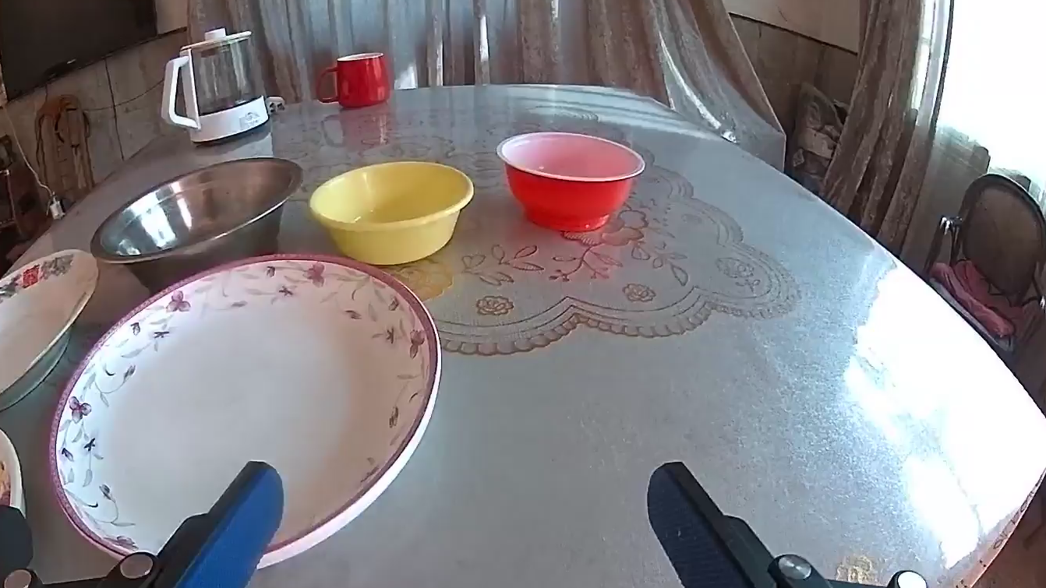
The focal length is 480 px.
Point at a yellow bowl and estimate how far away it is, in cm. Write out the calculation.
Location: (417, 220)
Edge pixels: (319, 221), (465, 205)
Size in pixels = sqrt((465 - 319)**2 + (221 - 205)**2) = 147 px
True size ~ 9.5 cm
Distance from the camera = focal length * true size / size in pixels = 480 * 9.5 / 147 = 31.0 cm
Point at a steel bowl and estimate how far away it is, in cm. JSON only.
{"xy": [209, 217], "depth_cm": 35.3}
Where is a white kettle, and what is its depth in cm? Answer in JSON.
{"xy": [217, 73], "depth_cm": 57.5}
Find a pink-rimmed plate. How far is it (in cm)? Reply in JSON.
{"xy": [304, 365], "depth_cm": 23.8}
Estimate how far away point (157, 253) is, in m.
0.25
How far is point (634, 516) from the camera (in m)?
0.17
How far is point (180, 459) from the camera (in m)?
0.19
